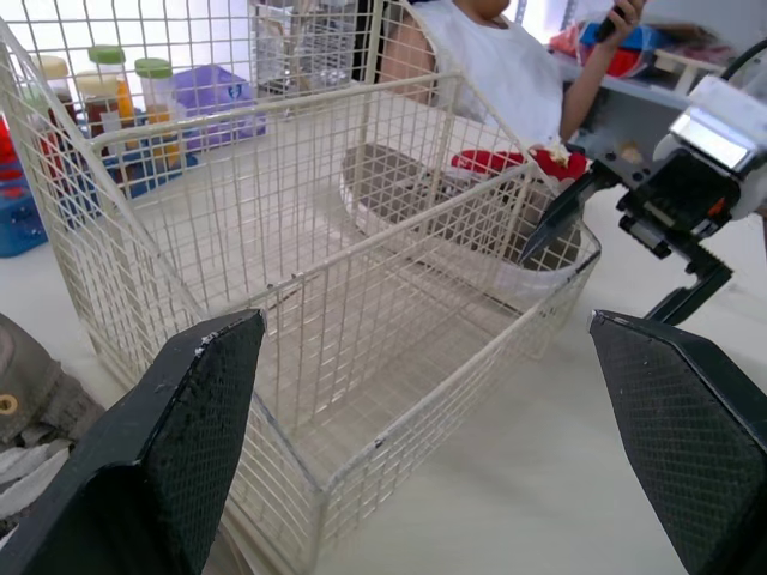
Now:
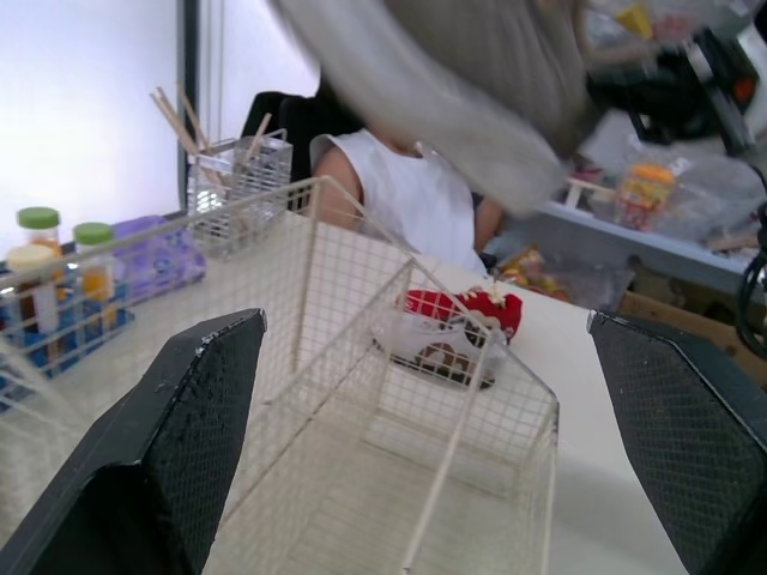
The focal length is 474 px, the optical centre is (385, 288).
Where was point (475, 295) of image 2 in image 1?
[535, 152]
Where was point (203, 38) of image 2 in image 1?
out of view
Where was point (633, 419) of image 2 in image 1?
on the gripper
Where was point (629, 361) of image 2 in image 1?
on the gripper
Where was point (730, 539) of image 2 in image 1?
on the gripper
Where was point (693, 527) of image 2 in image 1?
on the gripper
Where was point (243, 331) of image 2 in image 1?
on the gripper
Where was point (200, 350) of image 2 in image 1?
on the gripper
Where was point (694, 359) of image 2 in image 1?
on the gripper
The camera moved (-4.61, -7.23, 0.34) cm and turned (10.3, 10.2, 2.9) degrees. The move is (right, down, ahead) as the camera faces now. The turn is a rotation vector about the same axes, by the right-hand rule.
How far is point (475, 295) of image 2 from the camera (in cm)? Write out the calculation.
Same point in image 1: (535, 152)
Lens distortion: small
Without the rotation = (535, 152) rotated by (-10.3, -10.2, -2.9) degrees = (438, 239)
Disparity in y = 239 - 295 = -56 px
Pixels from centre = 239 - 288 = -49 px
Depth = (focal length * move down - pixels from centre * move ahead) / disparity = (474 * (-7.23) - (-49) * 0.34) / (-56) = (-3427.02 - (-16.66)) / (-56) = -3410.36 / (-56) = 60.9 cm
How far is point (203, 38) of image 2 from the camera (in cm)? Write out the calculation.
Same point in image 1: out of view, so can't triangulate
Depth by eye ≈ 93.4 cm
